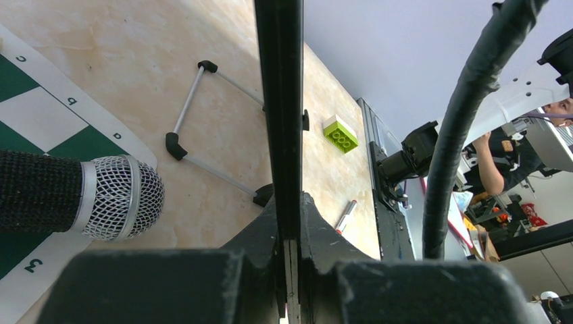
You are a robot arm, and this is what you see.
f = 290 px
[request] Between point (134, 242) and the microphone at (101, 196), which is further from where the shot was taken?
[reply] Of the microphone at (101, 196) and point (134, 242), the more remote from the camera is point (134, 242).
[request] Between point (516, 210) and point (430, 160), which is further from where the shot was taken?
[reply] Of point (430, 160) and point (516, 210), the more remote from the camera is point (516, 210).
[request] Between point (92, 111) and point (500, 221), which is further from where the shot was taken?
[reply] Of point (500, 221) and point (92, 111), the more remote from the camera is point (500, 221).
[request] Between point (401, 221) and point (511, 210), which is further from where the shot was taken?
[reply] Of point (511, 210) and point (401, 221), the more remote from the camera is point (511, 210).
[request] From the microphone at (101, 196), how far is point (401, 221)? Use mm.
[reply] The 3D distance between the microphone at (101, 196) and point (401, 221) comes to 564 mm.
